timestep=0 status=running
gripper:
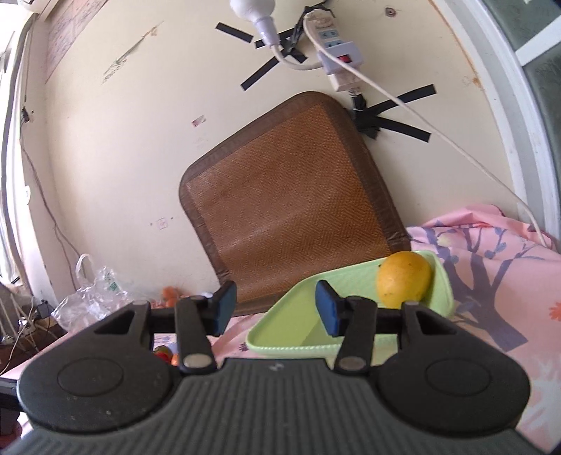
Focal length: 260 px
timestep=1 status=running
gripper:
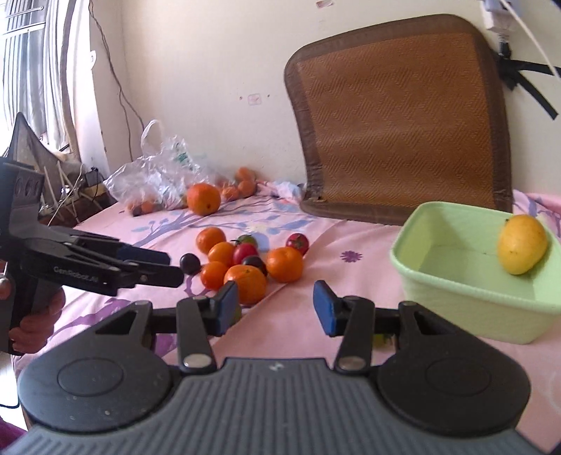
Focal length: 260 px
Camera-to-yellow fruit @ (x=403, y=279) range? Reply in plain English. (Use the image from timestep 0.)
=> The depth is 8.8 inches.
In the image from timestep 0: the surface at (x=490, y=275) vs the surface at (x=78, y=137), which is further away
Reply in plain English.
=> Farther: the surface at (x=78, y=137)
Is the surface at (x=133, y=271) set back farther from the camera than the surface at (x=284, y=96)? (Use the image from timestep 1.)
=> no
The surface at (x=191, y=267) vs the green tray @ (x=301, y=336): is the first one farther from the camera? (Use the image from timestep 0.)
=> yes
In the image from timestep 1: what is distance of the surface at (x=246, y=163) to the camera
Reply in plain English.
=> It's 24.5 inches away.
